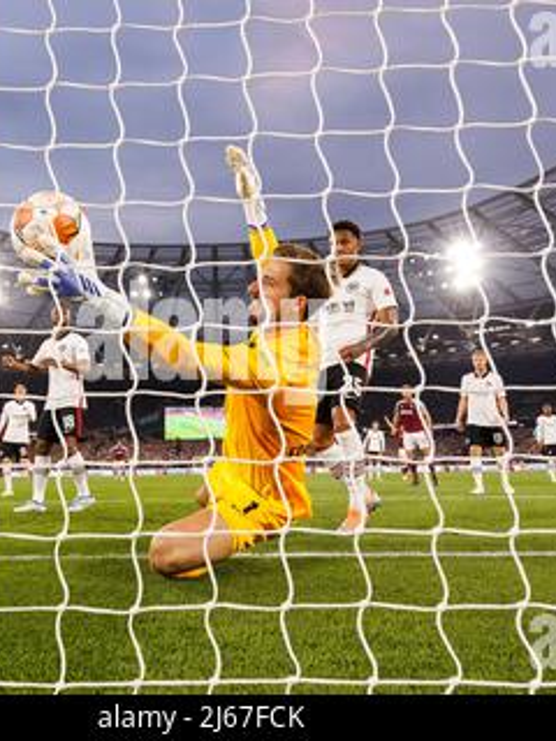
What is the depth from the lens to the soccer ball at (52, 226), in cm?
309.0
